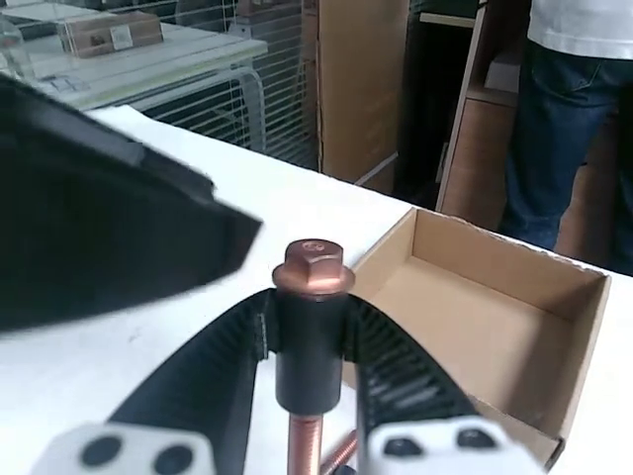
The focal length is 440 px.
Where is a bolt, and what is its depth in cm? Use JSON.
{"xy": [314, 272], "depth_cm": 11.6}
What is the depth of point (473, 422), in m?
0.081
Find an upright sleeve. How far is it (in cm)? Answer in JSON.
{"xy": [308, 381], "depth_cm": 12.9}
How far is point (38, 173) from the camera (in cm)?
8.0
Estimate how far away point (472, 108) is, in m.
1.258
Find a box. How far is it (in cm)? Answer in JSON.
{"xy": [507, 259], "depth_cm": 36.4}
